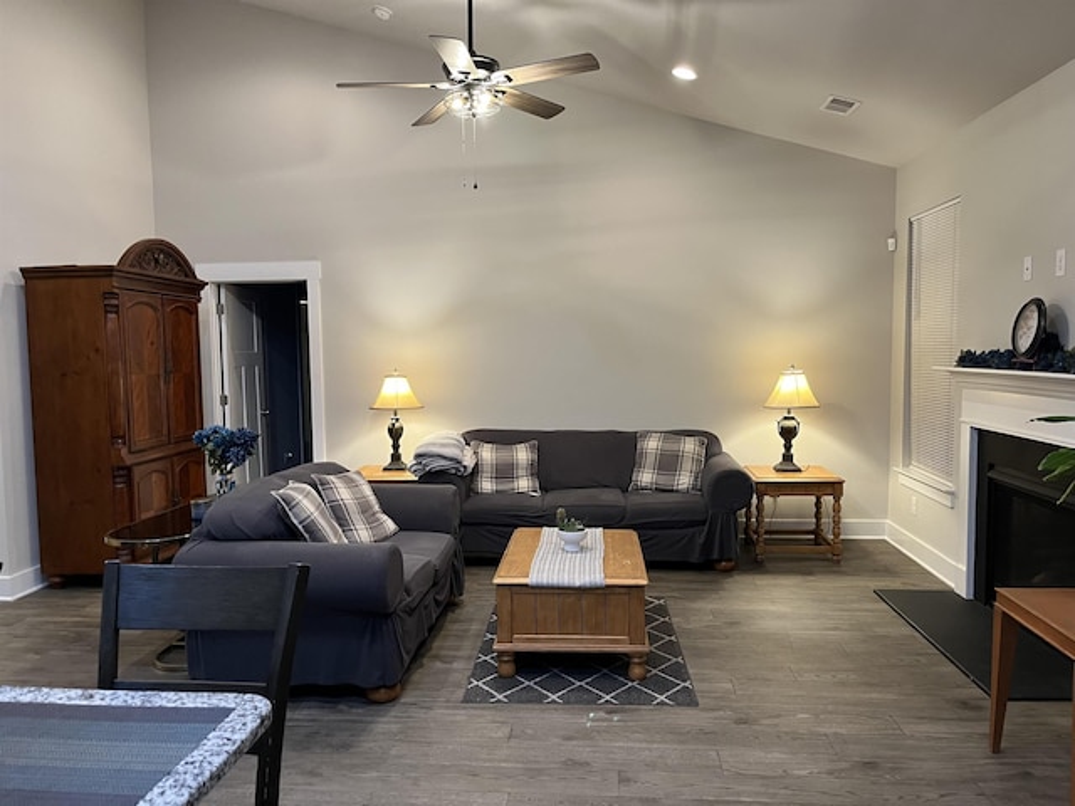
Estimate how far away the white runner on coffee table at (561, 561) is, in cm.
354.8
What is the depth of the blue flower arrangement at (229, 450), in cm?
381.6
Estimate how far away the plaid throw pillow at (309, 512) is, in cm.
335.9
